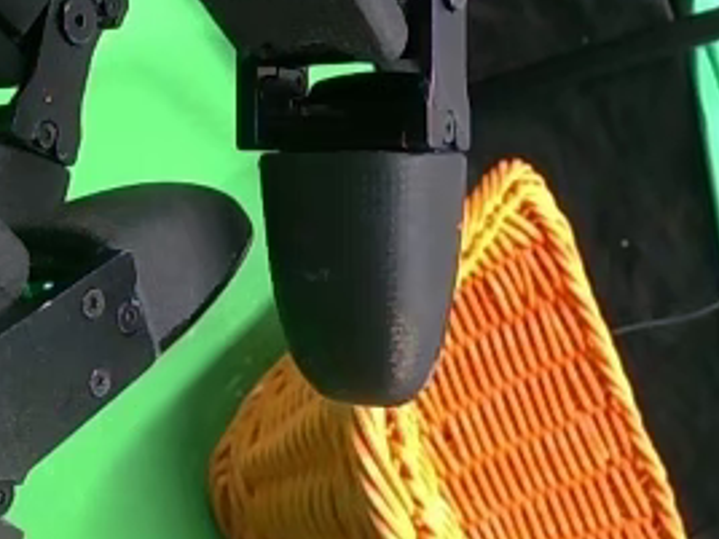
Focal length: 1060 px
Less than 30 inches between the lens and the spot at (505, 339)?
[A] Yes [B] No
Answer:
[A]
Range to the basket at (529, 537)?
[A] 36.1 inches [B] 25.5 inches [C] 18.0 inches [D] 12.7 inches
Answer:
[C]
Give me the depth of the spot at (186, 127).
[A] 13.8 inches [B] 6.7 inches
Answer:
[A]
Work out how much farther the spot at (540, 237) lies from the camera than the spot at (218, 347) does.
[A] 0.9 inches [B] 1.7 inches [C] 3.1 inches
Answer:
[C]
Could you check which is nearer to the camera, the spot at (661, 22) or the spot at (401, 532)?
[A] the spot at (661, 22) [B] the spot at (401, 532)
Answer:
[B]
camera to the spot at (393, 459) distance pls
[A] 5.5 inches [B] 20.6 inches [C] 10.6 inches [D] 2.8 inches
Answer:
[C]
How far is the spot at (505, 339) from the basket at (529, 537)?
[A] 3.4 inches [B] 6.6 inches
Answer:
[A]
